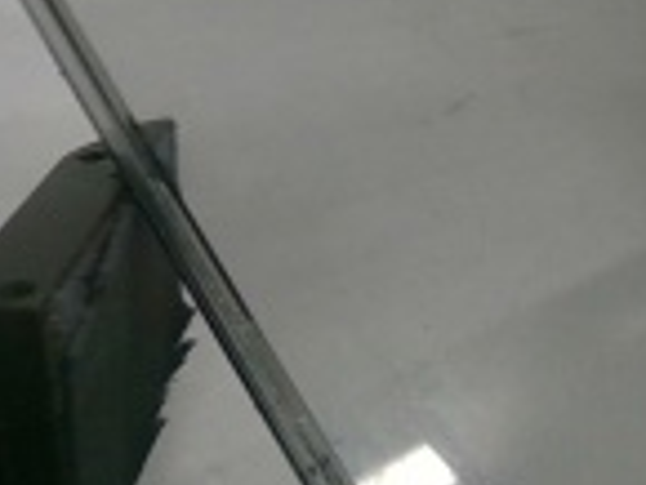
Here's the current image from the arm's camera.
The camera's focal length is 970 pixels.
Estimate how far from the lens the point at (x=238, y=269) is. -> Approx. 110 millimeters.
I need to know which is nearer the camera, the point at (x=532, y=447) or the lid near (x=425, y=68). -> The point at (x=532, y=447).
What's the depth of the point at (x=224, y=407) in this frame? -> Approx. 105 millimeters.
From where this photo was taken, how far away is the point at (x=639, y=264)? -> Approx. 158 millimeters.
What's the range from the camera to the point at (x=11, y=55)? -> Approx. 116 millimeters.
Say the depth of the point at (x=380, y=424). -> Approx. 109 millimeters.
